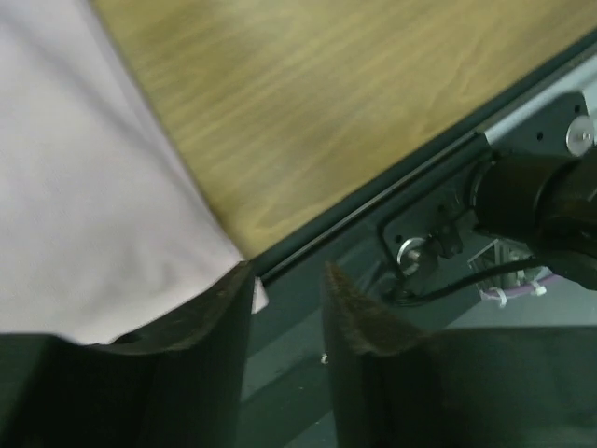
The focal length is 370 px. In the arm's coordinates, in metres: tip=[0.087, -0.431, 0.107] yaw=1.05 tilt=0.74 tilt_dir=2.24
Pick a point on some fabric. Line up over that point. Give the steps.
Fabric: pixel (113, 238)
Going straight down, the gripper lands at: (245, 225)
Gap right in the image ≈ -0.079 m
Gap up in the image ≈ -0.001 m
Image right, in the arm's axes = (cos(yaw), sin(yaw)) = (cos(1.05), sin(1.05)) = (0.498, 0.867)
Image up, in the arm's axes = (-sin(yaw), cos(yaw)) = (-0.867, 0.498)
Move = gap right · image right + gap up · image up = -0.079 · (0.498, 0.867) + (-0.001) · (-0.867, 0.498) = (-0.038, -0.069) m
Target = tip + move = (0.087, -0.431) + (-0.038, -0.069) = (0.049, -0.500) m
Length of the move = √((-0.038)² + (-0.069)²) = 0.079 m
Lined up to begin with (within 0.02 m)? 0.079 ≥ 0.02, so no
